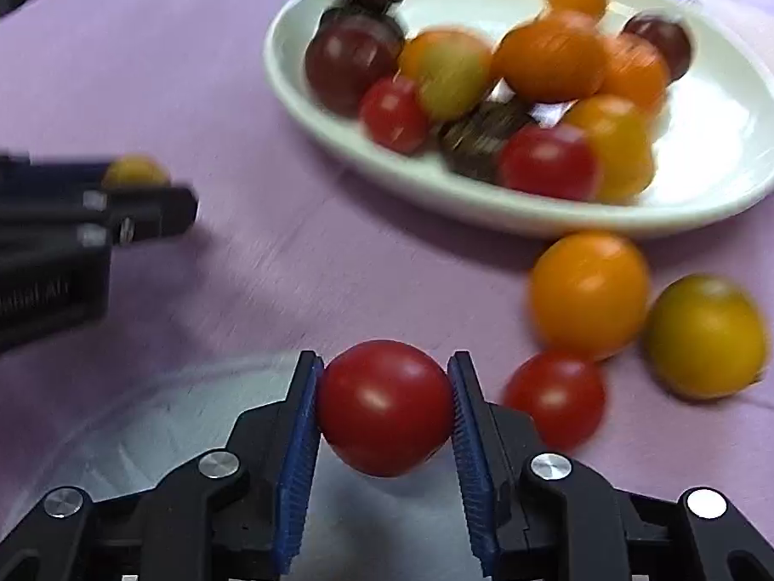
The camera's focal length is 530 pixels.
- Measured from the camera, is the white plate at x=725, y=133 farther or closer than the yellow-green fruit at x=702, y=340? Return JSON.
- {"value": "farther"}
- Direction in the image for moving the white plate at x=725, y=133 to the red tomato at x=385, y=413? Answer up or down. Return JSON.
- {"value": "down"}
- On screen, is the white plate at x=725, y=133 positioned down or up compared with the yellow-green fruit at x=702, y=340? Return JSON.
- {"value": "up"}
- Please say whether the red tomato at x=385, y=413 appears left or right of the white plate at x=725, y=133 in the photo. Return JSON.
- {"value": "left"}
